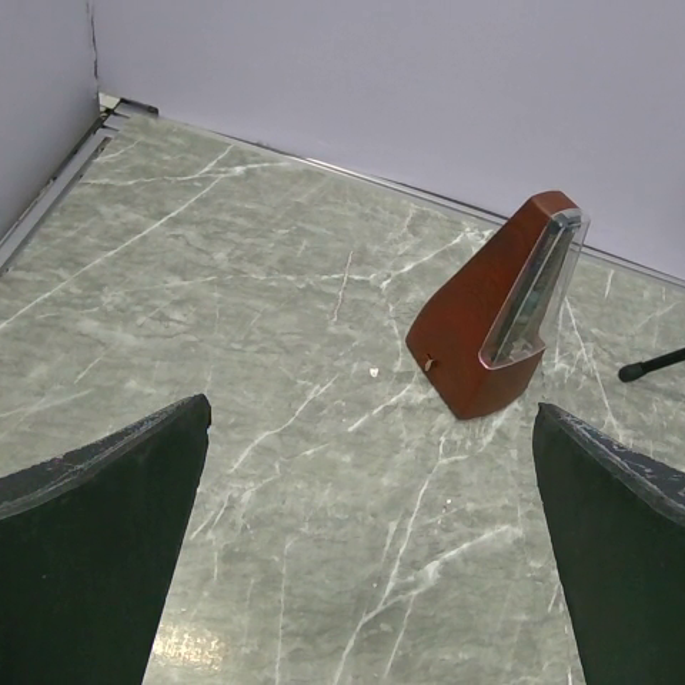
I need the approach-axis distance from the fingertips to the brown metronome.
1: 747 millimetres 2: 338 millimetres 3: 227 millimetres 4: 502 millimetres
3
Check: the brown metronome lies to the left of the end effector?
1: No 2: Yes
1
